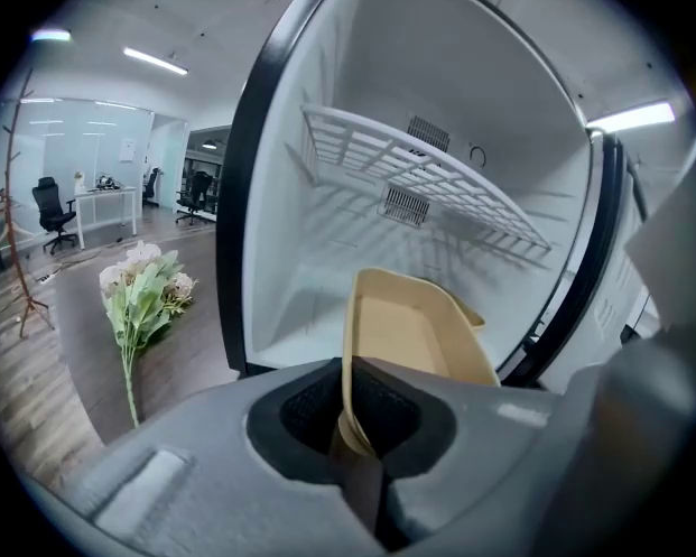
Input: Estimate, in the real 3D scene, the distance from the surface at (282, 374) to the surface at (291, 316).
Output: 131 mm.
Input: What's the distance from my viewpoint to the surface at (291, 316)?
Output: 208 mm.
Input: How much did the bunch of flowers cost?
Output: Can't tell from the photo.
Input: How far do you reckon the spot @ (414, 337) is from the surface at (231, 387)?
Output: 156 mm.
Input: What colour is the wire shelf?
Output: The wire shelf is white.
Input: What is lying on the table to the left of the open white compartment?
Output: A bunch of flowers.
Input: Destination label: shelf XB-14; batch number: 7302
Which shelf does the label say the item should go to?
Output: Shelf XB-14.
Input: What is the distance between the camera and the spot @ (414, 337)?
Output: 161 mm.
